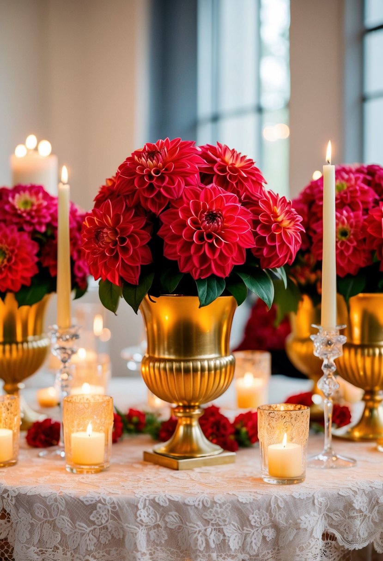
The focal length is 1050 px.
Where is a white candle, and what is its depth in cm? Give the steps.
Pixel: (329, 247)
Edges: (329, 143), (329, 328)
Apparent size = 328 − 143 = 185 px
Physical size ≈ 28.1 cm
Depth = focal length × physical size ÷ apparent size = 1050 × 28.1 ÷ 185 = 159.5 cm
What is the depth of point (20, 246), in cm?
179.6
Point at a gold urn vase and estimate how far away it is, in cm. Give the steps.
Pixel: (187, 369)
Edges: (187, 296), (187, 465)
Apparent size = 465 − 296 = 169 px
Physical size ≈ 25.9 cm
Depth = focal length × physical size ÷ apparent size = 1050 × 25.9 ÷ 169 = 160.9 cm
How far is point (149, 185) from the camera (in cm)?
155.8
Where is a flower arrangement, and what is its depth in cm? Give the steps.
Pixel: (189, 227)
Edges: (82, 230), (300, 223)
Apparent size = √((300 − 82)² + (230 − 223)²) = 218 px
Physical size ≈ 32.4 cm
Depth = focal length × physical size ÷ apparent size = 1050 × 32.4 ÷ 218 = 156.1 cm
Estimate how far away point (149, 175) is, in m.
1.555
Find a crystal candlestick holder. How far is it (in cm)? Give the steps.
Pixel: (328, 387)
Edges: (327, 330), (330, 467)
Apparent size = √((330 − 327)² + (467 − 330)²) = 137 px
Physical size ≈ 21.0 cm
Depth = focal length × physical size ÷ apparent size = 1050 × 21.0 ÷ 137 = 160.9 cm
